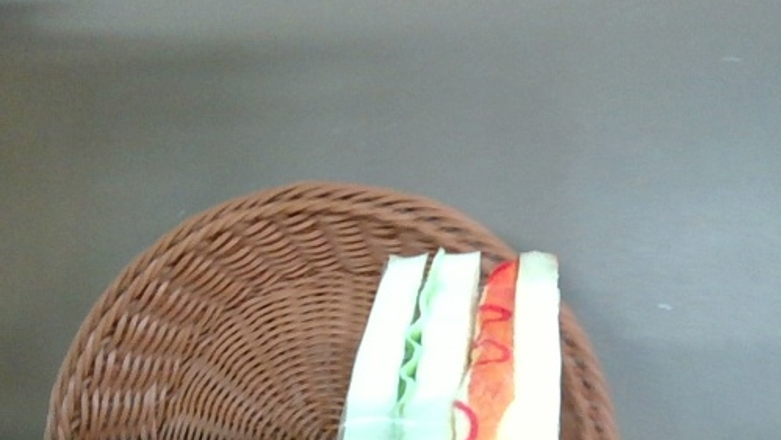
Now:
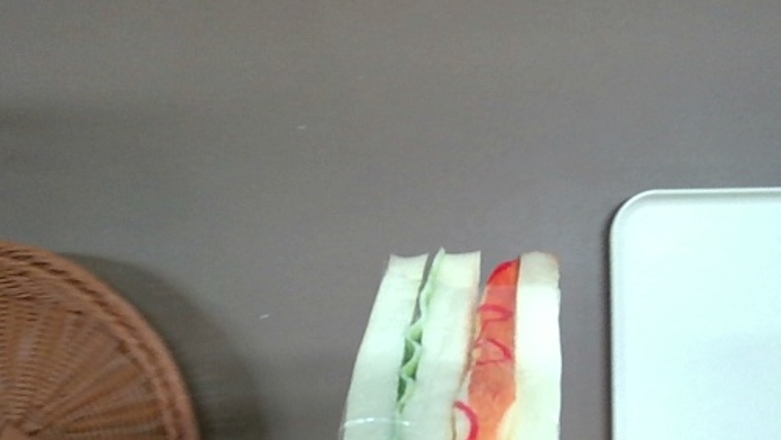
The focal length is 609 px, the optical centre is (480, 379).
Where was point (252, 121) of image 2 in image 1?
[663, 51]
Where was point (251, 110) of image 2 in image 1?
[662, 37]
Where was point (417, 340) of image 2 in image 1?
moved
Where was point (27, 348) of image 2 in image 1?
hidden
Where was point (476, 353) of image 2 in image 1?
moved
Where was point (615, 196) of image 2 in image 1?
out of view
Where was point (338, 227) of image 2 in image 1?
[769, 190]
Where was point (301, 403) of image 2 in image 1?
[703, 422]
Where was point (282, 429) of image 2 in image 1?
out of view
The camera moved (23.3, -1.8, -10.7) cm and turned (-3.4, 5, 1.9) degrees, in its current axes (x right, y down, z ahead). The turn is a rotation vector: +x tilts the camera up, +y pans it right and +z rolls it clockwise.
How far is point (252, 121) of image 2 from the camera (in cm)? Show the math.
Match in image 1: (663, 51)
Lens distortion: small
Without the rotation = (663, 51) rotated by (3.4, -5, -1.9) degrees = (600, 5)
Parallax in x = 600 - 252 = 348 px
Pixels from centre = 600 - 480 = 120 px
Depth = (focal length * move right - pixels from centre * move ahead) / parallax = (609 * 23.3 - 120 * (-10.7)) / 348 = (14189.7 - (-1284)) / 348 = 15473.7 / 348 = 44.5 cm
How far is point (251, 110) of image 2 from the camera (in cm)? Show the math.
Match in image 1: (662, 37)
Lens distortion: small
Without the rotation = (662, 37) rotated by (3.4, -5, -1.9) degrees = (599, -9)
Parallax in x = 599 - 251 = 348 px
Pixels from centre = 599 - 480 = 119 px
Depth = (focal length * move right - pixels from centre * move ahead) / parallax = (609 * 23.3 - 119 * (-10.7)) / 348 = (14189.7 - (-1273.3)) / 348 = 15463 / 348 = 44.4 cm
